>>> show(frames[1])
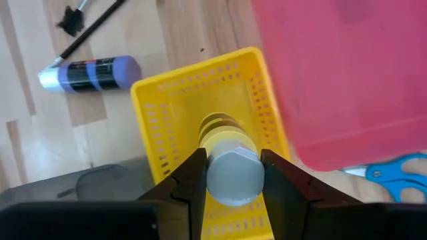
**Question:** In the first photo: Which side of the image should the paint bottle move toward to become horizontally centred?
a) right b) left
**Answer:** a)

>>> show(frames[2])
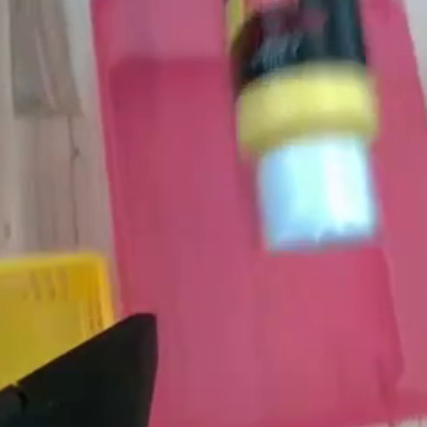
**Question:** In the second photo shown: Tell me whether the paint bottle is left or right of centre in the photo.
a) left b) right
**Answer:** b)

